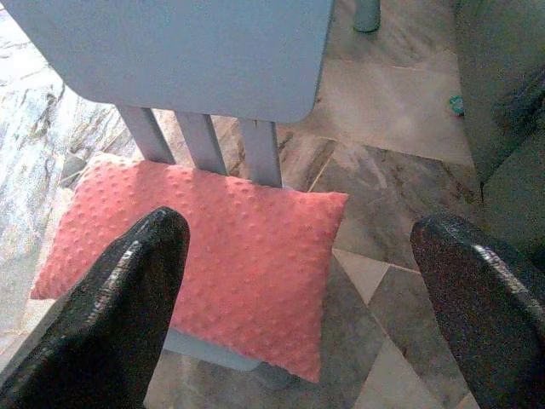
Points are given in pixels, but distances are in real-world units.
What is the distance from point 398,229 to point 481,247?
714 mm

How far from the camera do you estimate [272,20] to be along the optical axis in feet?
0.943

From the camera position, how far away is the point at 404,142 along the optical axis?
83.4 cm

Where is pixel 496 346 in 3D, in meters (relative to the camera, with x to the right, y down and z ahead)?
(0.044, 0.028, 0.068)

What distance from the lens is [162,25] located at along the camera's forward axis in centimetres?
32.0

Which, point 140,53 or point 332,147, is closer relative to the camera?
point 140,53

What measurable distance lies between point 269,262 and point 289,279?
2.9 centimetres

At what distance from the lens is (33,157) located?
0.979m

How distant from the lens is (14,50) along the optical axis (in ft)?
3.938

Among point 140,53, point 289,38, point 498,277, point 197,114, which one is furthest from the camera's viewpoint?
point 197,114

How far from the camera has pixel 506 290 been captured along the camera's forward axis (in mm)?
65

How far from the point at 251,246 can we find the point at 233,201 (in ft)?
0.214

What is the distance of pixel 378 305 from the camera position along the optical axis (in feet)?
2.263

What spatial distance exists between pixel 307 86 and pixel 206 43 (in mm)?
103

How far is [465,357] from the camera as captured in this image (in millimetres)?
79

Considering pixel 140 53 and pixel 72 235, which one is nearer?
pixel 140 53

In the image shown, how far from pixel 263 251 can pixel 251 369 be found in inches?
6.16

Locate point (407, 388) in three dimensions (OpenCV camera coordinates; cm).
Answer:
(24.2, 33.3, 62.4)

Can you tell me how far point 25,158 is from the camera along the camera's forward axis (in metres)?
0.980

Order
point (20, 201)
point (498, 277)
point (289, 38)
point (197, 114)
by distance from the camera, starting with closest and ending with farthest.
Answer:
point (498, 277), point (289, 38), point (197, 114), point (20, 201)

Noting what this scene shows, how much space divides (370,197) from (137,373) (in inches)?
30.14

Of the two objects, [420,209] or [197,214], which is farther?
[420,209]

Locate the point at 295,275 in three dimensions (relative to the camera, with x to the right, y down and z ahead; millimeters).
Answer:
(24, 79, 383)
